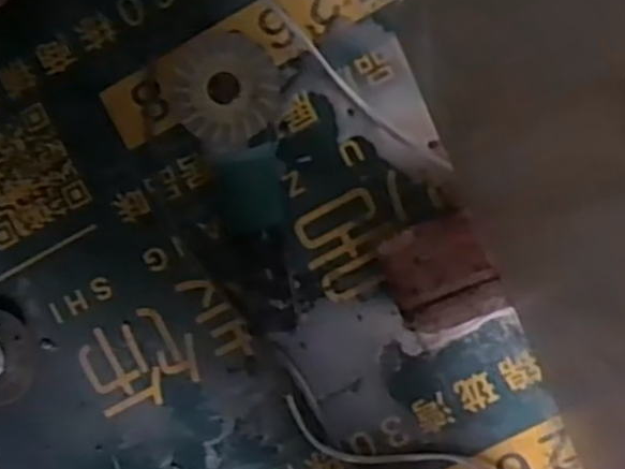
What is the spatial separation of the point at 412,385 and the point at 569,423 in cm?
15.6

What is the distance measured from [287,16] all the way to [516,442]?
480 millimetres

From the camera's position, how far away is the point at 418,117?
0.85m

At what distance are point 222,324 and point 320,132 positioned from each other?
0.707ft

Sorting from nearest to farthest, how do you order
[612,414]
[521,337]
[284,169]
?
1. [612,414]
2. [284,169]
3. [521,337]

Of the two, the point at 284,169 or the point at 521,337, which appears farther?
the point at 521,337

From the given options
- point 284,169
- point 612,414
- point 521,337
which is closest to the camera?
point 612,414

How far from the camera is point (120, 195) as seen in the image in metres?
0.86

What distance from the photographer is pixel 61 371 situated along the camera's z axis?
85.1cm

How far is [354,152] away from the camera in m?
0.86

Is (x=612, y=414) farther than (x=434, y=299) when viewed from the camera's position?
No

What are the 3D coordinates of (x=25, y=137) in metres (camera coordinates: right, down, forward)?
(-0.300, -0.101, 0.874)

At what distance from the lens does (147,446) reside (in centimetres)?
87.2

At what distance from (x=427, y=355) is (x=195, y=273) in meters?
0.26

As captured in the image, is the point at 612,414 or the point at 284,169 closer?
the point at 612,414

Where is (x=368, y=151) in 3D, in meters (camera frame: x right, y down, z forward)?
(0.055, -0.082, 0.868)

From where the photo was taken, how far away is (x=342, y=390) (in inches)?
34.11

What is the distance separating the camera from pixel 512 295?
91.2 cm

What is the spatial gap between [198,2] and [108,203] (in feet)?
0.72

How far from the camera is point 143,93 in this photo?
856 mm

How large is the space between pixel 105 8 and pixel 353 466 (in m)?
0.53

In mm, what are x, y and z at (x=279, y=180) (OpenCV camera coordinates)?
(-32, -52, 828)

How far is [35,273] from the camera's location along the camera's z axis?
34.42 inches
